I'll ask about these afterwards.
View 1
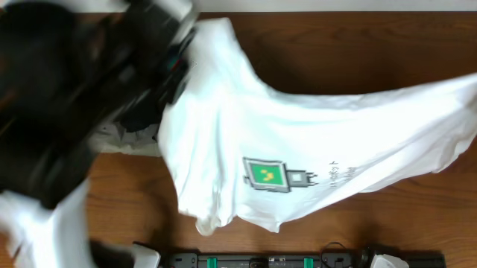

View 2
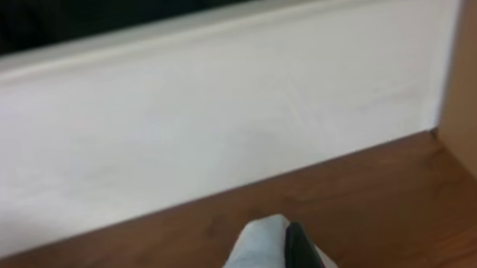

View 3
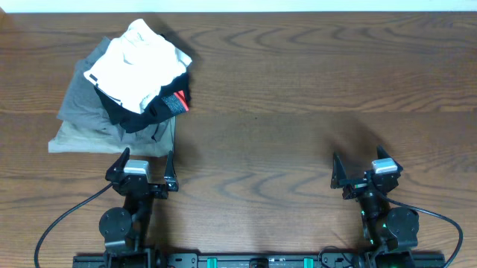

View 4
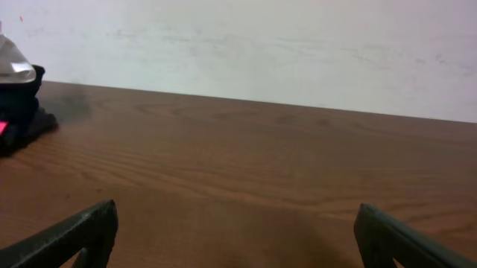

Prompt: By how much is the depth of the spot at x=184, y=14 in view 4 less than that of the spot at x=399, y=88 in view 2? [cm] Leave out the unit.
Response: 17.8

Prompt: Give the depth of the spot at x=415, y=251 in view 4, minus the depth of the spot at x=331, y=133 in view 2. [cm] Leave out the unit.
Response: -69.8

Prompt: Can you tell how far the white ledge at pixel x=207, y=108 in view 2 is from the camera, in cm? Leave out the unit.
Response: 66.5

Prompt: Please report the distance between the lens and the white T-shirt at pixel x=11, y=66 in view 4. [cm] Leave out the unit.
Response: 37.9

